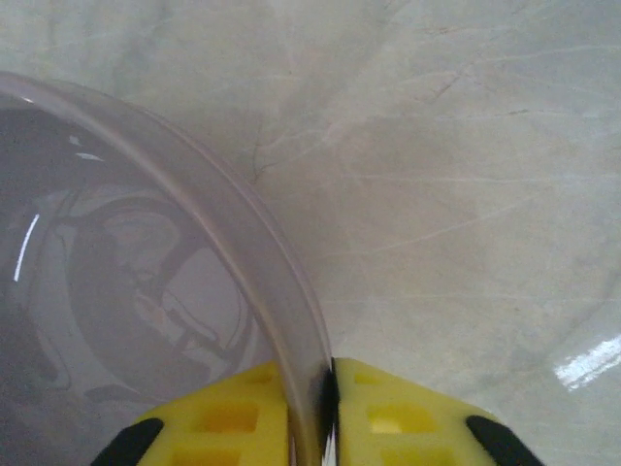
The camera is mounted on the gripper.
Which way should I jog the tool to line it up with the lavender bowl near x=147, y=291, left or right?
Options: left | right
left
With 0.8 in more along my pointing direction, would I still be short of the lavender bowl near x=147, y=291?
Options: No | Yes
Yes
